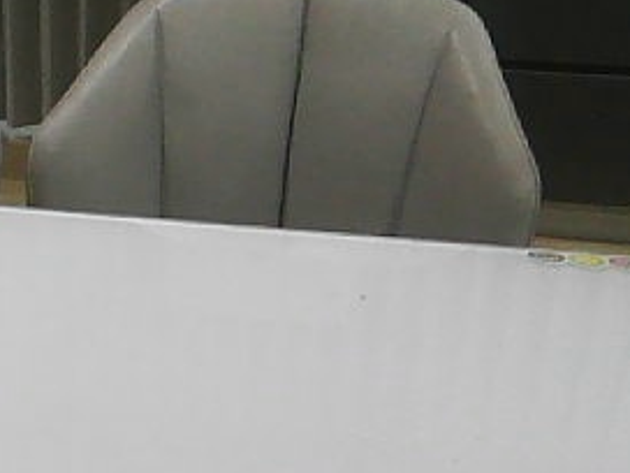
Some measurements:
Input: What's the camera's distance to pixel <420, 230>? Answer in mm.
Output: Approximately 1107 mm
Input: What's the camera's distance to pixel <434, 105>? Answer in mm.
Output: Approximately 1114 mm
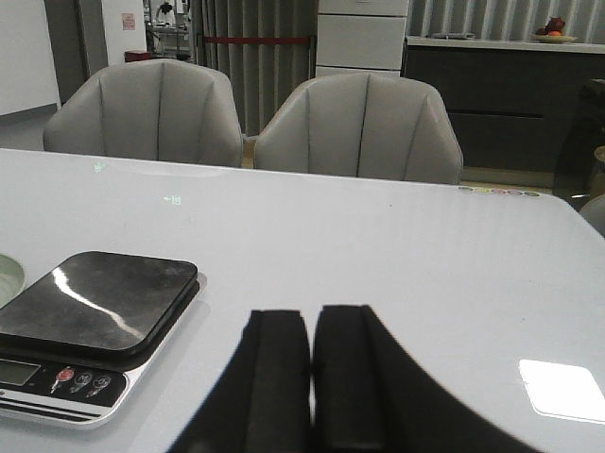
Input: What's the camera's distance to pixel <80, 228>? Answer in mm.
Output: Approximately 632 mm
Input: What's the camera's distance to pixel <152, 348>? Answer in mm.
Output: Approximately 364 mm
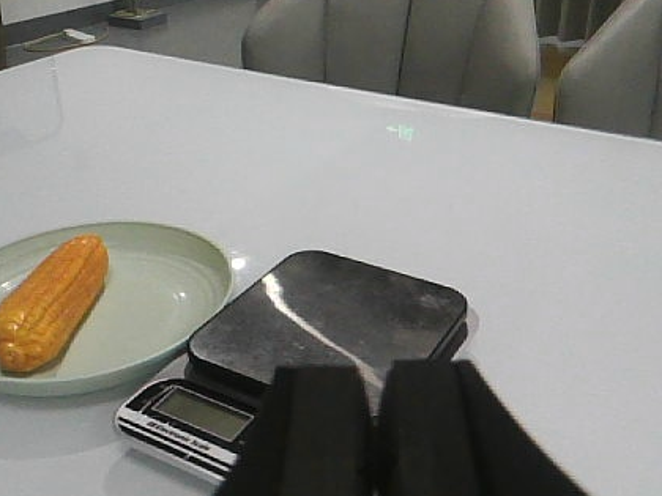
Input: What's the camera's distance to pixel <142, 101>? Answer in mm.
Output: Approximately 966 mm
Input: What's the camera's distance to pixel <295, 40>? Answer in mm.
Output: Approximately 1253 mm
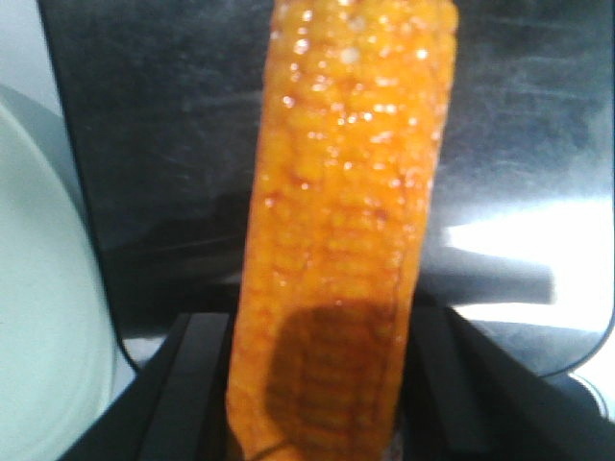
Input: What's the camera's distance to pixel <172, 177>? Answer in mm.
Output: Approximately 125 mm
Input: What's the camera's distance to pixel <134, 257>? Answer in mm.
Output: Approximately 131 mm
